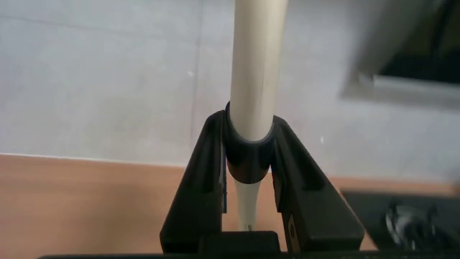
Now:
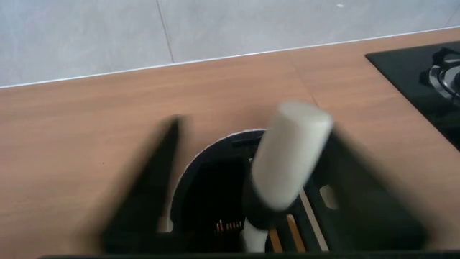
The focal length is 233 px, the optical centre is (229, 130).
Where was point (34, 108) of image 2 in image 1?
[59, 185]
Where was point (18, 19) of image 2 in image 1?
[78, 113]
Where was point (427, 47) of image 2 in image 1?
[384, 191]
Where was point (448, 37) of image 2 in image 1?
[400, 186]
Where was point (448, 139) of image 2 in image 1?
out of view
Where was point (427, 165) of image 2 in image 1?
out of view
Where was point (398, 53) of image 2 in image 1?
[363, 193]
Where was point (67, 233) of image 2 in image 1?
out of view
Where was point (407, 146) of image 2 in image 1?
out of view
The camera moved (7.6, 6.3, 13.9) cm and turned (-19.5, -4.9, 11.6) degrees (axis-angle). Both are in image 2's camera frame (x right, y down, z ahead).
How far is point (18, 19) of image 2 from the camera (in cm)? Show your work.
Match in image 1: (78, 113)
Lens distortion: too large to triangulate
Depth by eye ~ 51.9 cm
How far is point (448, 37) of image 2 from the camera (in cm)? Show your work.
Match in image 1: (400, 186)
Lens distortion: too large to triangulate
Depth by eye ~ 73.1 cm
